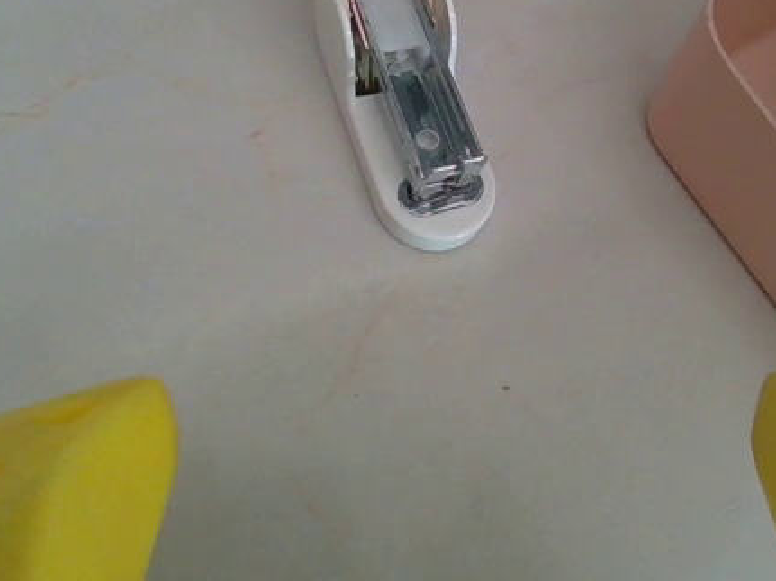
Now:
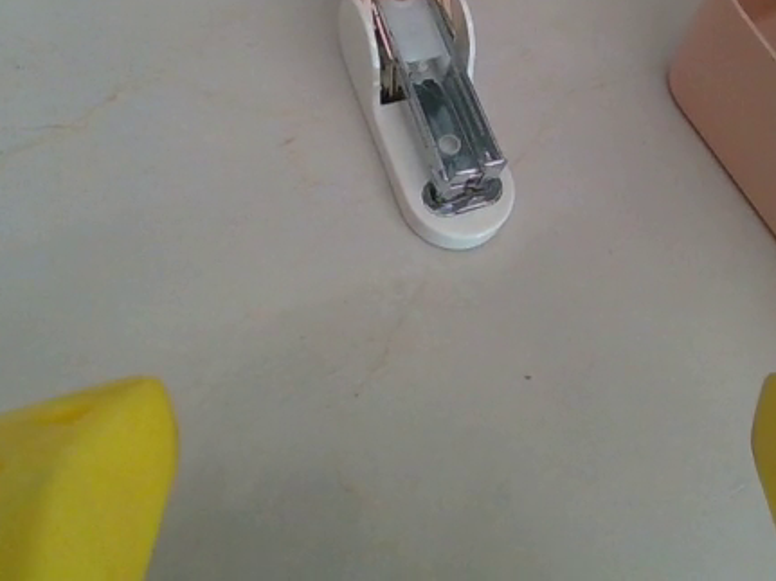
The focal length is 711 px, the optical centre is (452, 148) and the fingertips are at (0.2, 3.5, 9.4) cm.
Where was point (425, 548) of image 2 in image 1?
[398, 565]
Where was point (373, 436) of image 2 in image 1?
[342, 447]
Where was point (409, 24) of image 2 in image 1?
[387, 11]
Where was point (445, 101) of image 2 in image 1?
[424, 94]
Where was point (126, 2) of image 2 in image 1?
out of view
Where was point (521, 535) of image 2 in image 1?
[498, 552]
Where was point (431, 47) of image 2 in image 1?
[410, 37]
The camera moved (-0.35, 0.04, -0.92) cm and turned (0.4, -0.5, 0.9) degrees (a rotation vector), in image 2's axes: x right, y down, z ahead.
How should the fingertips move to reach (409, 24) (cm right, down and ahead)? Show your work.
Match in image 1: (387, 11)
Lens distortion: small
With the camera's turn undone = (387, 11) rotated by (-0.4, 0.5, -0.9) degrees = (391, 17)
Parallax in x = 391 - 409 = -18 px
Pixels from centre = 391 - 452 = -61 px
Depth = (focal length * move right - pixels from centre * move ahead) / parallax = (711 * (-0.35) - (-61) * (-0.92)) / (-18) = (-248.85 - 56.12) / (-18) = -304.97 / (-18) = 16.9 cm
Right of the camera = (x - centre x) * depth / focal length = (409 - 452) * 16.9 / 711 = -1.0 cm
Down from the camera = (y - centre y) * depth / focal length = (24 - 148) * 16.9 / 711 = -2.9 cm
From the fingertips = (right, down, depth) - fingertips = (-1.0, -2.9, 16.9) - (0.2, 3.5, 9.4) = (-1.2, -6.4, 7.5) cm
Between the fingers? no
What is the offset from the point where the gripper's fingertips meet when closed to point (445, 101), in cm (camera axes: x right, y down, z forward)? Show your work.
Match in image 1: (424, 94)
Lens distortion: small
With the camera's turn undone = (424, 94) rotated by (-0.4, 0.5, -0.9) degrees = (429, 99)
Parallax in x = 429 - 445 = -16 px
Pixels from centre = 429 - 452 = -23 px
Depth = (focal length * move right - pixels from centre * move ahead) / parallax = (711 * (-0.35) - (-23) * (-0.92)) / (-16) = (-248.85 - 21.16) / (-16) = -270.01 / (-16) = 16.9 cm
Right of the camera = (x - centre x) * depth / focal length = (445 - 452) * 16.9 / 711 = -0.2 cm
Down from the camera = (y - centre y) * depth / focal length = (101 - 148) * 16.9 / 711 = -1.1 cm
From the fingertips = (right, down, depth) - fingertips = (-0.2, -1.1, 16.9) - (0.2, 3.5, 9.4) = (-0.4, -4.6, 7.5) cm
Between the fingers? no
